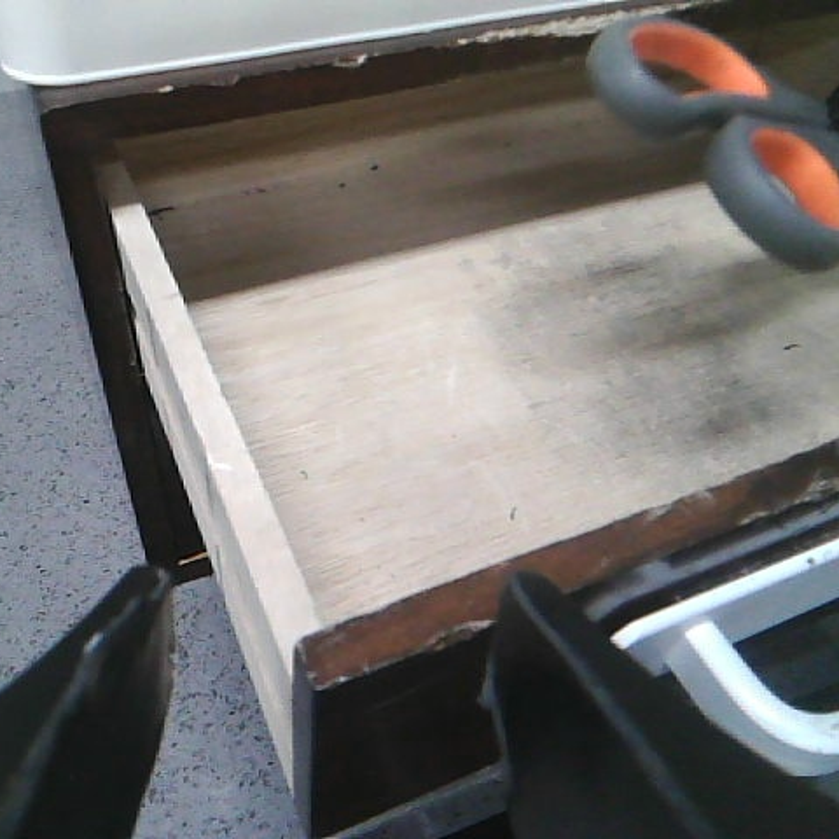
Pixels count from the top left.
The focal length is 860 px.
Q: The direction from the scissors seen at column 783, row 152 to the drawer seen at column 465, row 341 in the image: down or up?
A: Down
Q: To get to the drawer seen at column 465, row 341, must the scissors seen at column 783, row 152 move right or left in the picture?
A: Left
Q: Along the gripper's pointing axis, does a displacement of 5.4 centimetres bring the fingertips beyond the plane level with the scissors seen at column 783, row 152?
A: Nope
